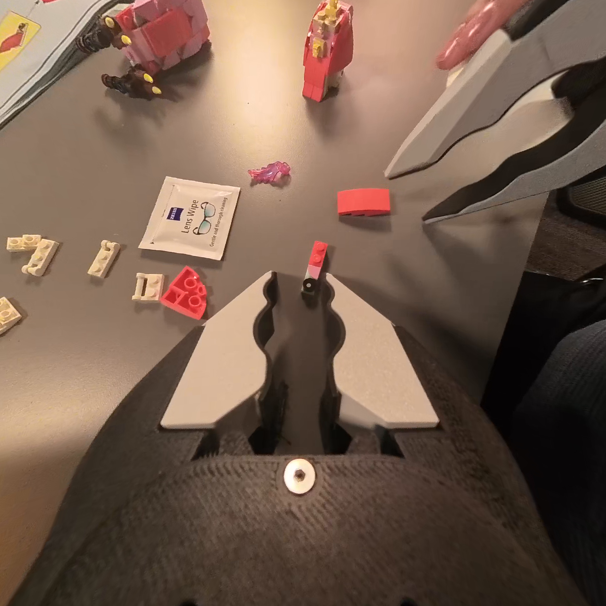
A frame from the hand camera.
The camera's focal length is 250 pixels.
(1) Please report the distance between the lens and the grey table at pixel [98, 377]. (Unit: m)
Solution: About 0.135 meters from the camera.
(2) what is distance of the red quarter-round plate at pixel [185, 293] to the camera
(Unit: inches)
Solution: Approximately 5.6 inches.
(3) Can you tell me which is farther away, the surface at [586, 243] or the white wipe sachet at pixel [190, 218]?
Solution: The farther one is the surface at [586, 243].
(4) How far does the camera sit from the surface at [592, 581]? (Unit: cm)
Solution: About 13.6 centimeters from the camera.
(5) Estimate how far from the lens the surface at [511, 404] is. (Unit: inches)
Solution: Close to 8.7 inches.
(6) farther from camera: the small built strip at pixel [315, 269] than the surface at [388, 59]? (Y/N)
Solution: N
